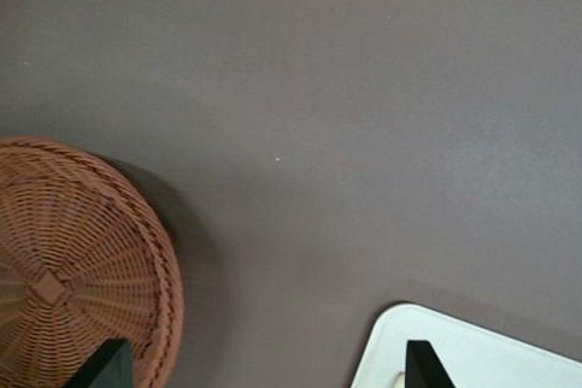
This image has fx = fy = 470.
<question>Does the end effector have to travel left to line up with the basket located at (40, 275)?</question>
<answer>yep</answer>
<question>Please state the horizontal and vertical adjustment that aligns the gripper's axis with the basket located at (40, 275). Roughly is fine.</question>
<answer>25 cm left, then 7 cm down</answer>
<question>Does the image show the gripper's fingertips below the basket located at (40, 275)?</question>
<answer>yep</answer>
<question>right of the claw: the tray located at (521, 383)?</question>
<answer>yep</answer>
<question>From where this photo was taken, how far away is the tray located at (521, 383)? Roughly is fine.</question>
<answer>44 cm</answer>
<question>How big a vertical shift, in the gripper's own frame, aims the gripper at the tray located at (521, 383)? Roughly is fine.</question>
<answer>17 cm down</answer>
